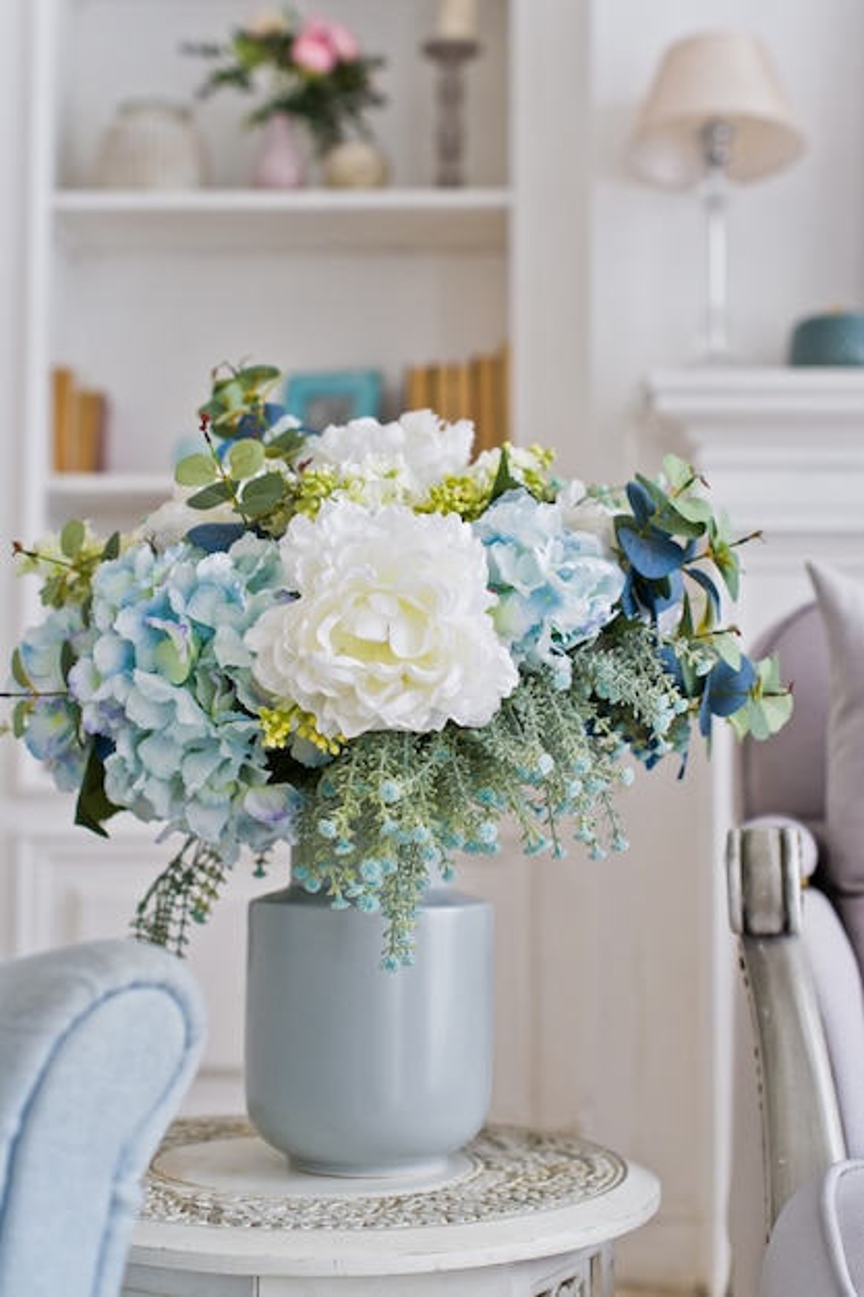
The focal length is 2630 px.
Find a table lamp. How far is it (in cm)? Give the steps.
Pixel: (715, 139)
Edges: (711, 359), (715, 32)
Span in the image = √((715 − 711)² + (359 − 32)²) = 327 px
Real span ≈ 43.7 cm
Distance = focal length × real span ÷ span in the image = 2630 × 43.7 ÷ 327 = 351.5 cm
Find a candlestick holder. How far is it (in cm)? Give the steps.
Pixel: (450, 104)
Edges: (450, 40), (450, 187)
Span in the image = 187 − 40 = 147 px
Real span ≈ 21.8 cm
Distance = focal length × real span ÷ span in the image = 2630 × 21.8 ÷ 147 = 390.0 cm
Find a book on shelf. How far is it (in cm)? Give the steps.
Pixel: (77, 423)
Edges: (69, 367), (83, 471)
Span in the image = √((83 − 69)² + (471 − 367)²) = 105 px
Real span ≈ 15.3 cm
Distance = focal length × real span ÷ span in the image = 2630 × 15.3 ÷ 105 = 383.2 cm
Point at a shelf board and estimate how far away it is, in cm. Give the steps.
Pixel: (284, 218)
Edges: (56, 222), (508, 214)
Span in the image = √((508 − 56)² + (222 − 214)²) = 452 px
Real span ≈ 66.4 cm
Distance = focal length × real span ÷ span in the image = 2630 × 66.4 ÷ 452 = 386.4 cm
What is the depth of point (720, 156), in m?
3.54
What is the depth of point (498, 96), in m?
4.01
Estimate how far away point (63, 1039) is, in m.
1.95
